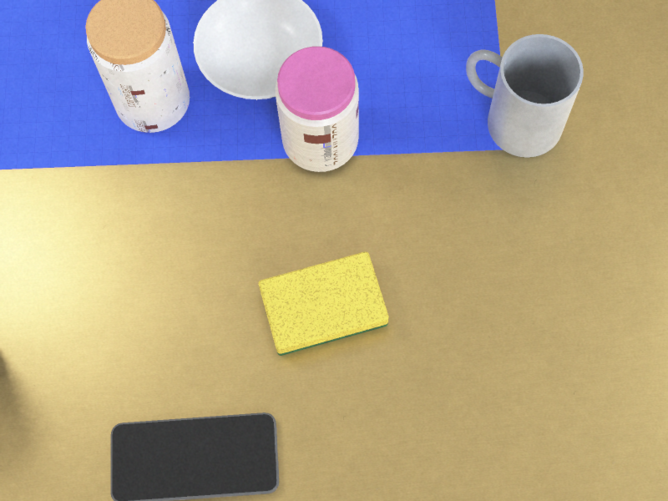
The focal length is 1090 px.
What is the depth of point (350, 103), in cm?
104.5
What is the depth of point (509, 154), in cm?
114.9
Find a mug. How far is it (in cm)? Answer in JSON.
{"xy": [534, 81], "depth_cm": 114.7}
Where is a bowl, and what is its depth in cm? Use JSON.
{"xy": [252, 43], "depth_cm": 119.5}
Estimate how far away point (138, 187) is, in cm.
114.4
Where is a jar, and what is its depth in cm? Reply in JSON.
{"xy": [138, 63], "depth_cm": 103.6}
